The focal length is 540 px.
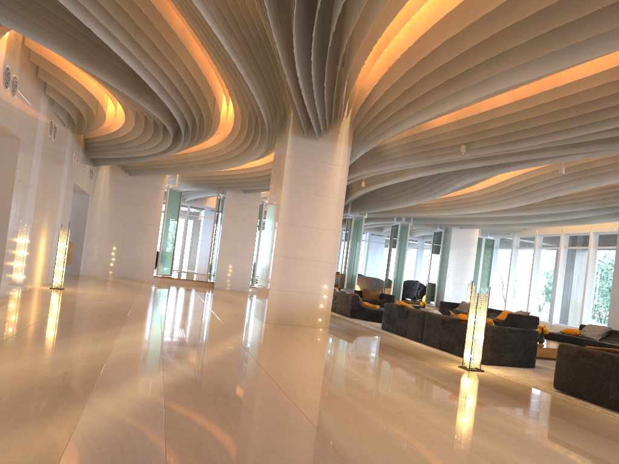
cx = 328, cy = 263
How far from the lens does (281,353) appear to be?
6627 millimetres

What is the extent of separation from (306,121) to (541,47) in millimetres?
4651

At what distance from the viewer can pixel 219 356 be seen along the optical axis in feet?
19.5

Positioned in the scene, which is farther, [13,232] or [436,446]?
[13,232]

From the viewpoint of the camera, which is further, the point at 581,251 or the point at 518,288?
the point at 518,288

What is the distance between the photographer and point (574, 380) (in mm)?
6004

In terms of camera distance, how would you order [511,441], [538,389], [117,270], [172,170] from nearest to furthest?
[511,441], [538,389], [172,170], [117,270]

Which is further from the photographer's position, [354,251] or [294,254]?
[354,251]

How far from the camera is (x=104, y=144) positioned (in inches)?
576

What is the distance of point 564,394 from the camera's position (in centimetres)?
613

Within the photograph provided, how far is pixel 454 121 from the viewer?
9210 millimetres

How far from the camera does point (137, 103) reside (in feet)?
30.7

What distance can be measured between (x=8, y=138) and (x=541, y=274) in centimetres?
1793

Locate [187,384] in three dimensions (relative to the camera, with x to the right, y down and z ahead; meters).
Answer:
(-1.17, 1.01, 4.46)

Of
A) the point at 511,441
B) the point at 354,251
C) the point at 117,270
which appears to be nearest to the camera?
the point at 511,441

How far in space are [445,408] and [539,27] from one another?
3.82 meters

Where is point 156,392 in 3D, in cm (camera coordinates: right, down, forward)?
(-131, 99, 409)

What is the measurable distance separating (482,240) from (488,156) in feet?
42.9

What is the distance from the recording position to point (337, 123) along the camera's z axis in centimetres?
1025

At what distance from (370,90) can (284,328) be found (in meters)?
4.19

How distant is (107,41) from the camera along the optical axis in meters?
6.56

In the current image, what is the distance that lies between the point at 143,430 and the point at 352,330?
7513 millimetres

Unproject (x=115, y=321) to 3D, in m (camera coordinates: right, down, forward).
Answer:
(-3.02, 0.84, 7.61)
